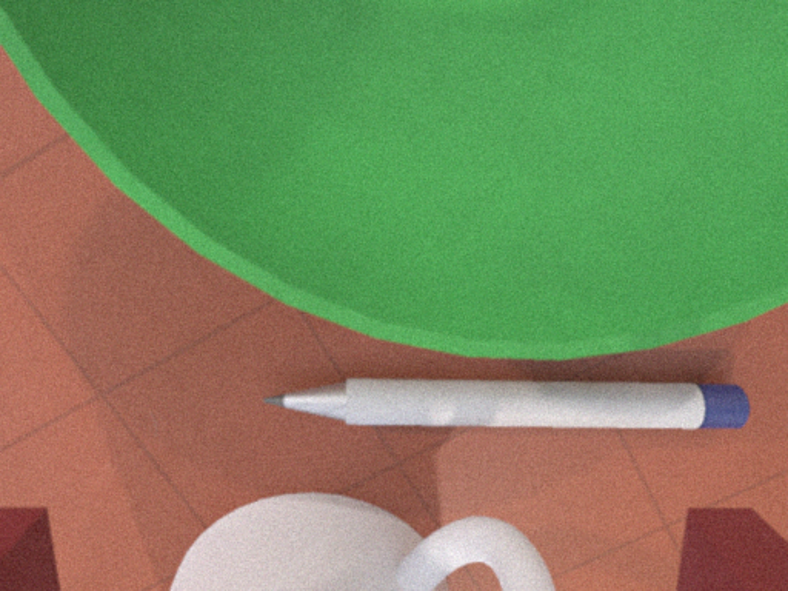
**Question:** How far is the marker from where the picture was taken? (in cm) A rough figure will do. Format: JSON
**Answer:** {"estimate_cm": 16}

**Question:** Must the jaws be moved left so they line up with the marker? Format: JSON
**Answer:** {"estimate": false}

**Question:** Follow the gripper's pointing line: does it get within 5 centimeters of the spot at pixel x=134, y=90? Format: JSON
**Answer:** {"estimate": false}

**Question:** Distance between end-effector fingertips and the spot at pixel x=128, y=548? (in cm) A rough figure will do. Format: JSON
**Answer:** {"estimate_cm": 12}

